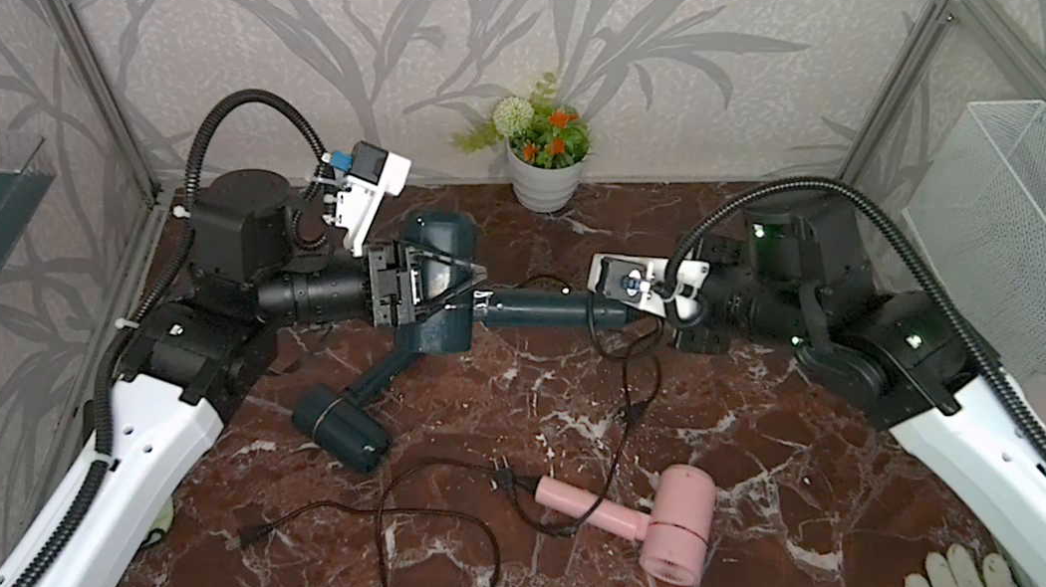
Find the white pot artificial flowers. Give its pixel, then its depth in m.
(547, 144), 1.077 m
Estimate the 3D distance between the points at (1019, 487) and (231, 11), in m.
1.00
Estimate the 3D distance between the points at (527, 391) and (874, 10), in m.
0.72
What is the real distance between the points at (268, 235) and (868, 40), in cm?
95.6
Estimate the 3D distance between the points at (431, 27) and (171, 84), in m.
0.41
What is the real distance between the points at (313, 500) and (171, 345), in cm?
46.7
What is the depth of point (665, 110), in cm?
117.1
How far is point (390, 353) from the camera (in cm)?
101.1
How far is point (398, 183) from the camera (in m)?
0.59
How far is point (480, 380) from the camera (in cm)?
100.1
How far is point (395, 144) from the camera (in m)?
1.21
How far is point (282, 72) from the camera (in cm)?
110.3
